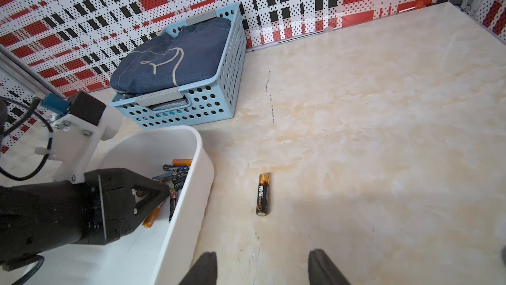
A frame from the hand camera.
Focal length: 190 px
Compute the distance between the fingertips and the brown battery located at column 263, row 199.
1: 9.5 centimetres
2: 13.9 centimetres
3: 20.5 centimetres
2
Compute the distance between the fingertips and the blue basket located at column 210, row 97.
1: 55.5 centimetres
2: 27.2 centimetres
2
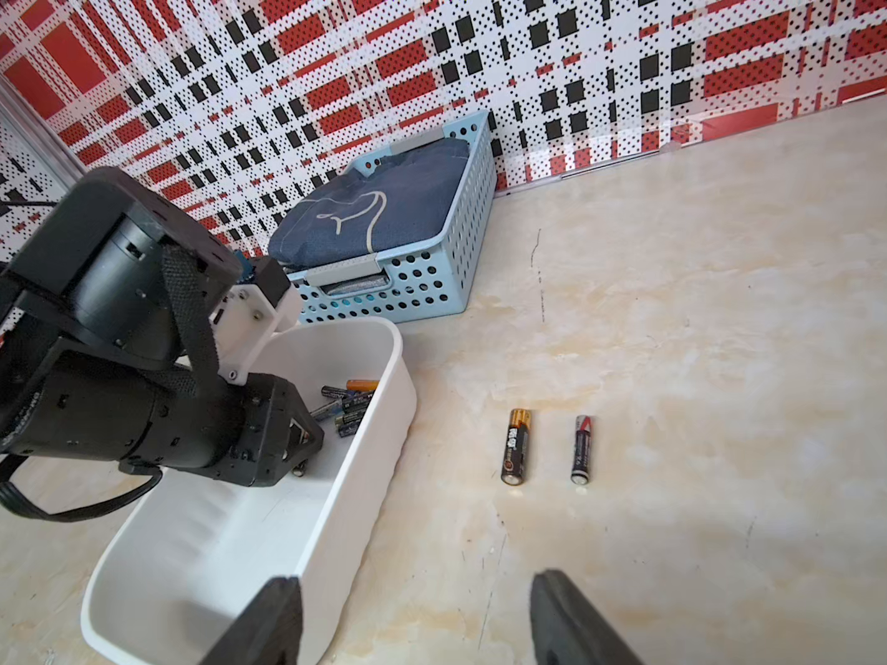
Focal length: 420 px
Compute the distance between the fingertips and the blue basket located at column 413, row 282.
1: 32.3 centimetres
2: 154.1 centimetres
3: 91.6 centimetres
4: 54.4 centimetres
1
